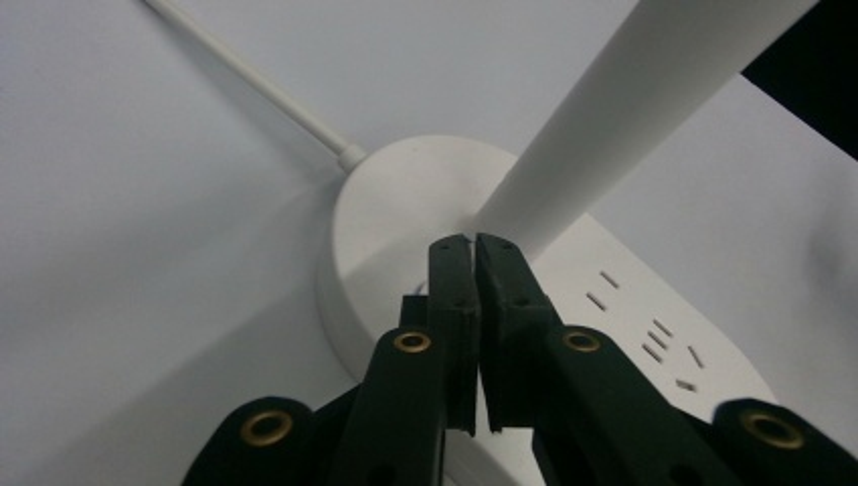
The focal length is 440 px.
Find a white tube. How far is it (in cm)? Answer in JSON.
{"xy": [682, 43], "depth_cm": 7.3}
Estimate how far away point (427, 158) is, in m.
0.151
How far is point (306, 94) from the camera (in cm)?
19.0
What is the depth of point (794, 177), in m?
0.330
